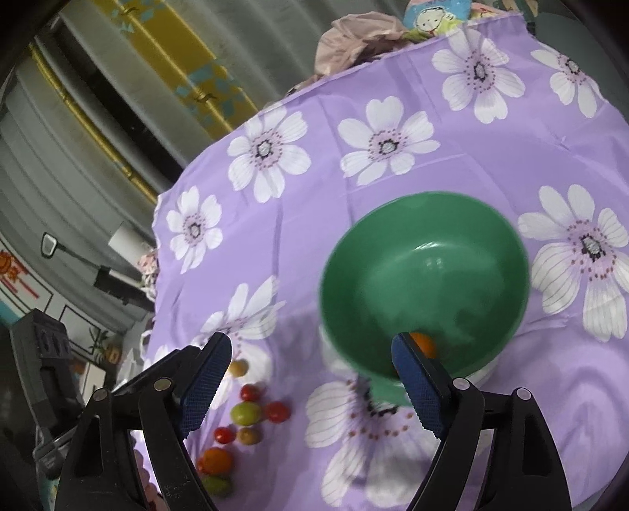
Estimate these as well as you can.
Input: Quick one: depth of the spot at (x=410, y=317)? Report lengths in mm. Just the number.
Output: 248
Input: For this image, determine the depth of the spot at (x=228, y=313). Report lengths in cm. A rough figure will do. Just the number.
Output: 43
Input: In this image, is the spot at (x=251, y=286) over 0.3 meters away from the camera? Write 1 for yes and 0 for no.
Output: 1
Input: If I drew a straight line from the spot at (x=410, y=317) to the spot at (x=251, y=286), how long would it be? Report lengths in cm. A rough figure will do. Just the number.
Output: 30
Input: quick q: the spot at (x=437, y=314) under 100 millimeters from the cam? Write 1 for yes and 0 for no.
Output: 0
